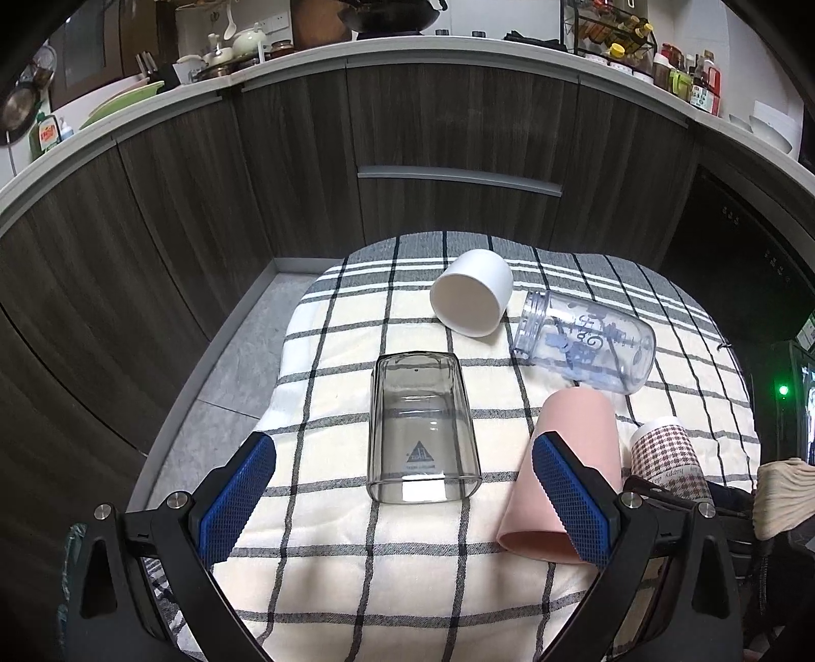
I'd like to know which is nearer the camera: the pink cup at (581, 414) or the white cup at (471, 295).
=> pink cup
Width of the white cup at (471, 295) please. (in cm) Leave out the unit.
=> 8.3
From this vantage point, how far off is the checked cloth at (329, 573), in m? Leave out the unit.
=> 0.160
